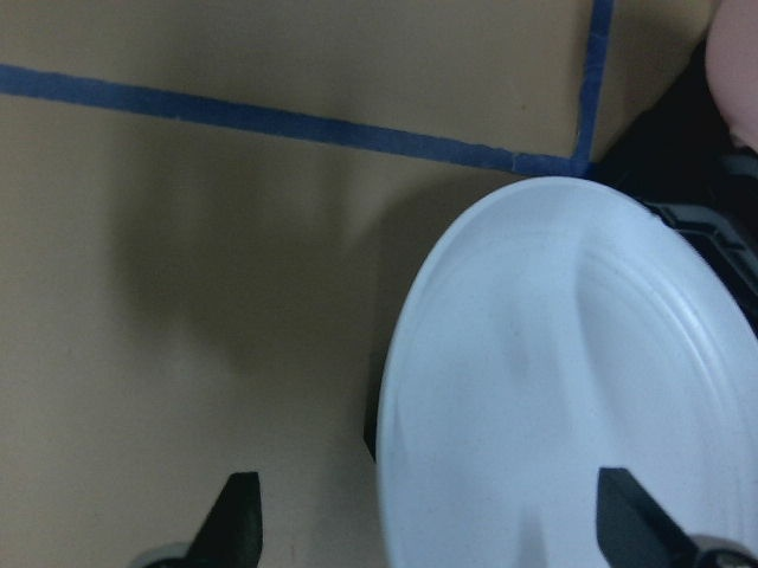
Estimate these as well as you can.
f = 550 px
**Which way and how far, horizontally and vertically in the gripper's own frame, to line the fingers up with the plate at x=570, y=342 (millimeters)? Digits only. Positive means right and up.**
[61, 28]

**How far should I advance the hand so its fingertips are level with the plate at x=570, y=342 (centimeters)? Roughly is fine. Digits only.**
6

